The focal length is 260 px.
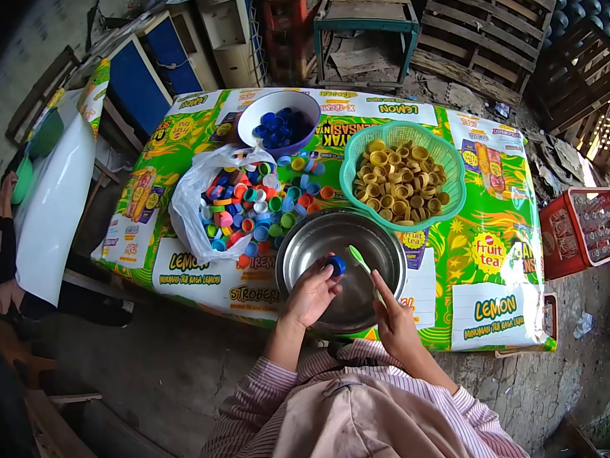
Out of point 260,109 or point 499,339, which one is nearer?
point 499,339

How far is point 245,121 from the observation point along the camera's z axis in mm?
617

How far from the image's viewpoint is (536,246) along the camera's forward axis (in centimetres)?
45.5

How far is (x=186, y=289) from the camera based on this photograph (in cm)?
54.6

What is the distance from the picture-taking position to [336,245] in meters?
0.514

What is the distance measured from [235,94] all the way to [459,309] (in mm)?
895

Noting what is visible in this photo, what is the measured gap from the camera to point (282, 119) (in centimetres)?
65.5

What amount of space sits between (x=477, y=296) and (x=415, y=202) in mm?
242

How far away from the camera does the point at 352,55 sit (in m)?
1.915

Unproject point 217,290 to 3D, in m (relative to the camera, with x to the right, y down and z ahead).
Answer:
(-0.197, 0.131, 0.540)

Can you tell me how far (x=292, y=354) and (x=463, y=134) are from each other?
695 mm

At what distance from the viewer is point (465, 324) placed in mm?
424

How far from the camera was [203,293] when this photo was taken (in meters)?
0.539

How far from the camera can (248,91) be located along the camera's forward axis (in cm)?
76.9

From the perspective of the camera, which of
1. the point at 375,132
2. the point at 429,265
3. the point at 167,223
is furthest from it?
the point at 167,223

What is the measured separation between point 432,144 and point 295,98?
384 mm

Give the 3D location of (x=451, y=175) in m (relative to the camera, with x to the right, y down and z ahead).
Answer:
(0.320, -0.122, 0.498)

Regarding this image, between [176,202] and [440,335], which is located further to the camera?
[176,202]

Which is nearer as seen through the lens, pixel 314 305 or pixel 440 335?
pixel 314 305

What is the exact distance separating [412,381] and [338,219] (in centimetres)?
34.3

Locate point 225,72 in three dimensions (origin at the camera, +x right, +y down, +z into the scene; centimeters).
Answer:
(-68.6, -122.0, 171.7)

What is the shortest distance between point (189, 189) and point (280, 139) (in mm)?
253

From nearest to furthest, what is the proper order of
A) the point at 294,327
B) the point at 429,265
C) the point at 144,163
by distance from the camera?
the point at 294,327 < the point at 429,265 < the point at 144,163
